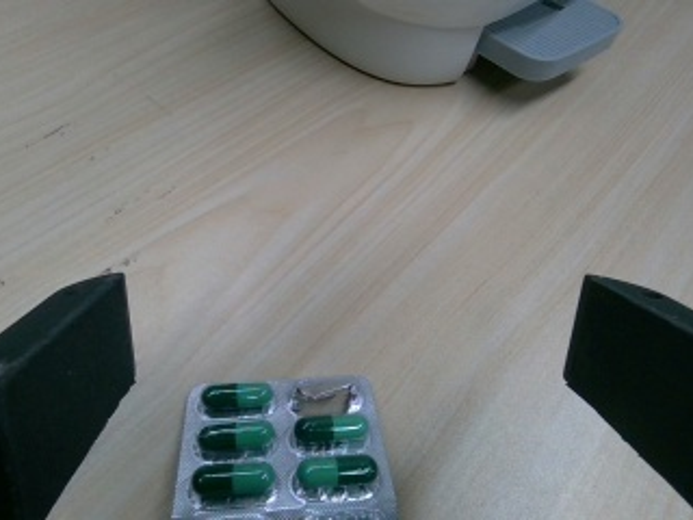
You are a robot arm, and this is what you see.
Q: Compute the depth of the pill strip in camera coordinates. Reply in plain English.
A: The depth is 13.4 centimetres.
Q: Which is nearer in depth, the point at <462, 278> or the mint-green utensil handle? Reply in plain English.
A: I can't see the mint-green utensil handle here.
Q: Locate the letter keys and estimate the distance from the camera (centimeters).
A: I can't see the letter keys here.
